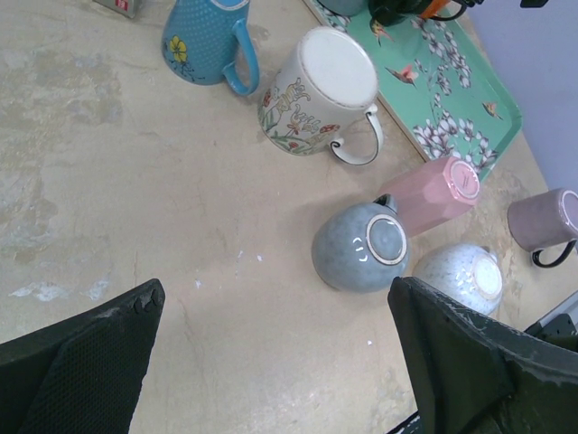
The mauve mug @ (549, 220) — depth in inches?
23 in.
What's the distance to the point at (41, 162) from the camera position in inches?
14 in.
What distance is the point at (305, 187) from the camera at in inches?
19 in.
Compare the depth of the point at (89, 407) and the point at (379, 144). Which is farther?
The point at (379, 144).
